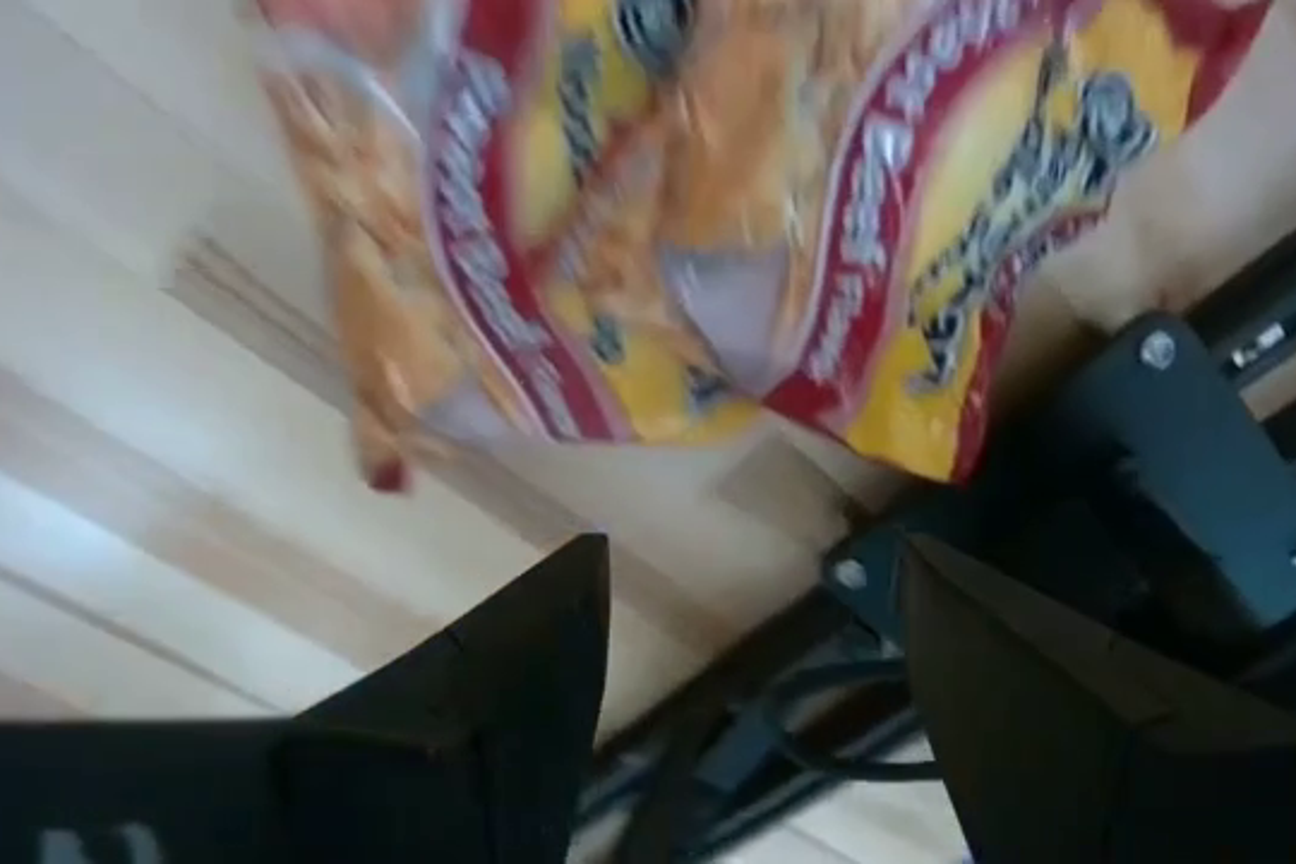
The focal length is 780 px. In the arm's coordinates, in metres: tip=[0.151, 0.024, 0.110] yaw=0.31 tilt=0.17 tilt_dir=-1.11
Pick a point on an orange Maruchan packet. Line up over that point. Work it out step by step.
Orange Maruchan packet: pixel (459, 104)
Spot straight below the gripper: (728, 377)
Gap right in the picture: about -0.054 m
Gap up in the picture: about 0.052 m
Picture right, in the arm's axes = (cos(yaw), sin(yaw)) = (cos(0.31), sin(0.31)) = (0.952, 0.305)
Picture up, in the arm's axes = (-sin(yaw), cos(yaw)) = (-0.305, 0.952)
Move = gap right * picture right + gap up * picture up = -0.054 * (0.952, 0.305) + 0.052 * (-0.305, 0.952) = (-0.067, 0.033) m
New position = tip + move = (0.151, 0.024) + (-0.067, 0.033) = (0.084, 0.057) m
Distance to move = sqrt((-0.067)^2 + 0.033^2) = 0.075 m
Lined up before the move (within 0.02 m)? 0.075 >= 0.02, so no
